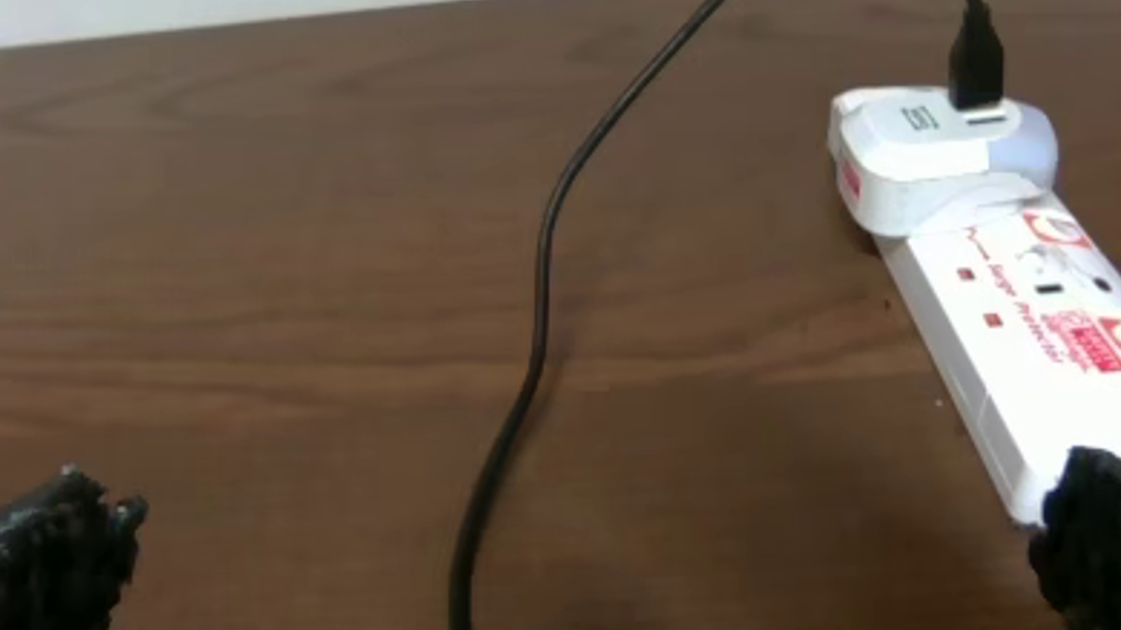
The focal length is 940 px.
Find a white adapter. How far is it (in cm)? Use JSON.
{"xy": [1070, 375], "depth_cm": 26.5}
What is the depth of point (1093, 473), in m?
0.085
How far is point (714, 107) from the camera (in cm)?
46.0
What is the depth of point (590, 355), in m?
0.330
